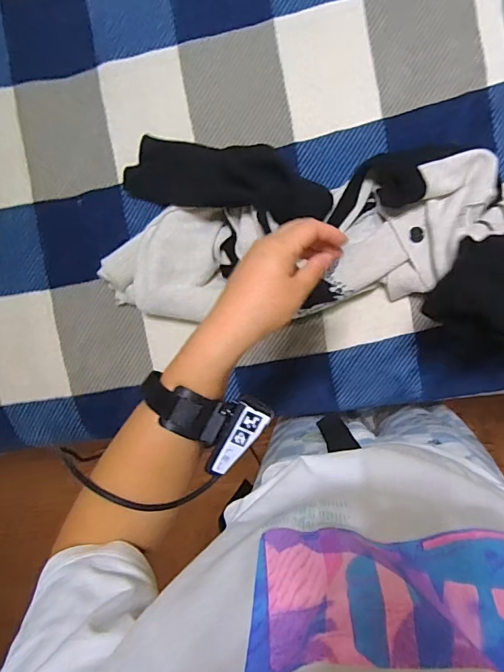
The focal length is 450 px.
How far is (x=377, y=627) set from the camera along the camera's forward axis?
0.209 meters

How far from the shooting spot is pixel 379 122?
26.06 inches

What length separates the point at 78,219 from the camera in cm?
77.0

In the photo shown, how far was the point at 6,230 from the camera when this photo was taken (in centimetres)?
79.1

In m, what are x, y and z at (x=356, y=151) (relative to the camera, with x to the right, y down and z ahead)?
(0.156, -0.274, 0.665)

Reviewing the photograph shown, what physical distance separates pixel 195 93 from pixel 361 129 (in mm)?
263

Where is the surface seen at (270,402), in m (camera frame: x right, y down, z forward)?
(0.033, 0.110, 0.739)

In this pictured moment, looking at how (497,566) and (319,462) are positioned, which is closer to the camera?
(497,566)

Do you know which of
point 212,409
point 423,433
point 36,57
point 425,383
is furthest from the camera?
point 36,57

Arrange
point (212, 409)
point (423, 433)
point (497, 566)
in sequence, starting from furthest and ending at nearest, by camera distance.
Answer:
point (423, 433), point (212, 409), point (497, 566)

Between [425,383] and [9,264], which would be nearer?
[425,383]

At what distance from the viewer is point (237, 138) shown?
0.702 metres

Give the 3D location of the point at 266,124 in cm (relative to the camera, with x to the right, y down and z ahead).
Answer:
(2.5, -32.3, 69.4)

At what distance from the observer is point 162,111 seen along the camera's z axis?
0.718 metres

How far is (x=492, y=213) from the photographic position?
1.815ft

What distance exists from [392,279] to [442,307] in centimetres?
9.1

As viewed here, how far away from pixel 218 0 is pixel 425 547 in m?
0.791

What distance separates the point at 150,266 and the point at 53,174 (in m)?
0.257

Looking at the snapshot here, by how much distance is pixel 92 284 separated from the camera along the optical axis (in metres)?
0.780

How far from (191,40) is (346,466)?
0.677 metres

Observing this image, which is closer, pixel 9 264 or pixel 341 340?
pixel 341 340

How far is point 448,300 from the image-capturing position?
0.637m

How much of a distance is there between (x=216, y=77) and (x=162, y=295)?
349 millimetres
